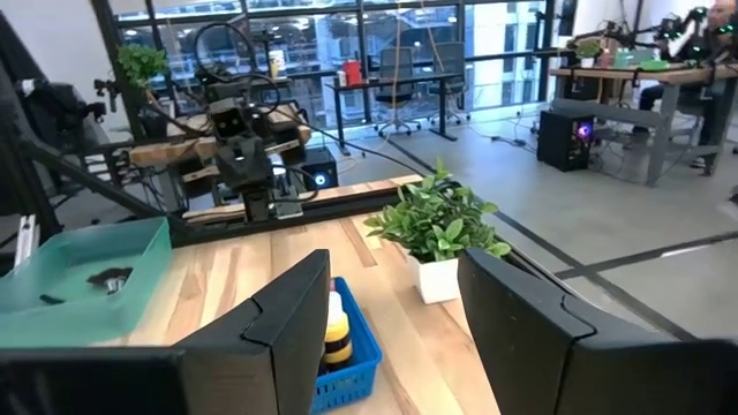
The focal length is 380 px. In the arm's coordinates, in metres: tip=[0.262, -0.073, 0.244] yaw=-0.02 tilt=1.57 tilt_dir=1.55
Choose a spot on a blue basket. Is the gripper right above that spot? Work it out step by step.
Blue basket: pixel (344, 386)
Where the gripper would land: below the image
Error right in the image ≈ -0.058 m
Error up in the image ≈ 0.173 m
Image right, in the arm's axes = (cos(yaw), sin(yaw)) = (cos(-0.02), sin(-0.02)) = (1.000, -0.020)
Image up, in the arm's axes = (-sin(yaw), cos(yaw)) = (0.020, 1.000)
Move = error right × image right + error up × image up = -0.058 × (1.000, -0.020) + 0.173 × (0.020, 1.000) = (-0.055, 0.174) m
New position = tip + move = (0.262, -0.073) + (-0.055, 0.174) = (0.207, 0.101) m
Length of the move = √((-0.055)² + 0.174²) = 0.182 m
Lined up (within 0.02 m)? 0.182 ≥ 0.02, so no
